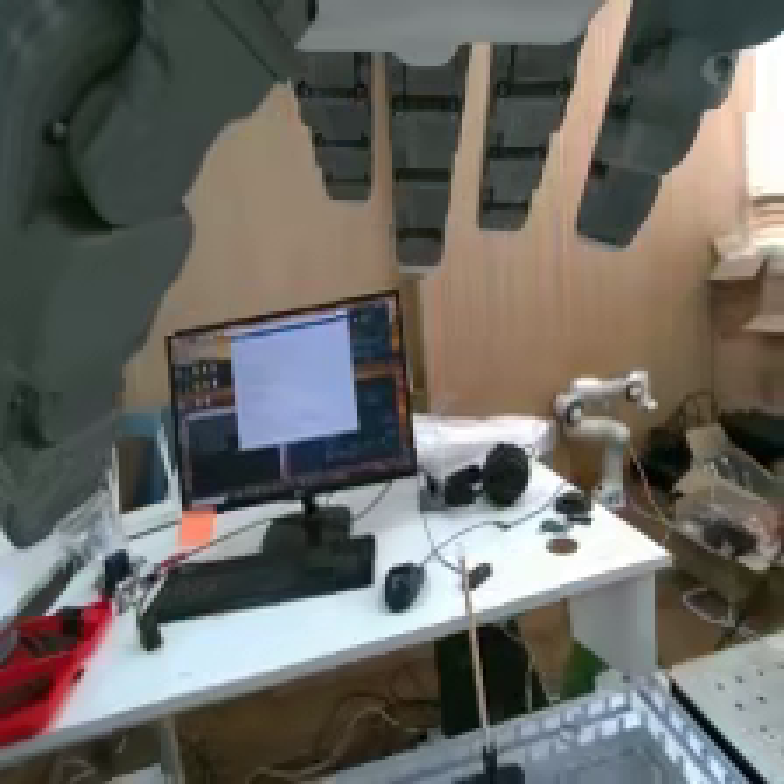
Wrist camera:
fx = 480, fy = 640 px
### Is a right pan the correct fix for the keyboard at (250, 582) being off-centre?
no

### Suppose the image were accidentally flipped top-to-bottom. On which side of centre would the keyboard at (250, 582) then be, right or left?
left

